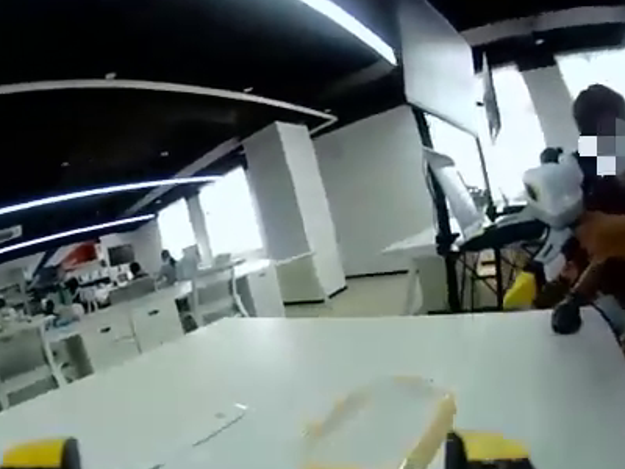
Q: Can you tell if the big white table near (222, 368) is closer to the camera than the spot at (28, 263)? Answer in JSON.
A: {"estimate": true}
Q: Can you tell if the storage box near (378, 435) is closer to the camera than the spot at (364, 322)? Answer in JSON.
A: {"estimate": true}
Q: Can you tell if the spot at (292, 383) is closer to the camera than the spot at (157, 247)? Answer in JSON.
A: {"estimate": true}
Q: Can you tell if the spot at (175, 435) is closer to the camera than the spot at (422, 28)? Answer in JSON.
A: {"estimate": true}
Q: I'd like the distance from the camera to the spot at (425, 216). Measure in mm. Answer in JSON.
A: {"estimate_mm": 4757}
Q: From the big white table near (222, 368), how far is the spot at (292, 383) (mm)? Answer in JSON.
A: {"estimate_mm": 219}
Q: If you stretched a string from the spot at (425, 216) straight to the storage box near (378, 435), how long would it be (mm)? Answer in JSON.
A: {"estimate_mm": 4739}
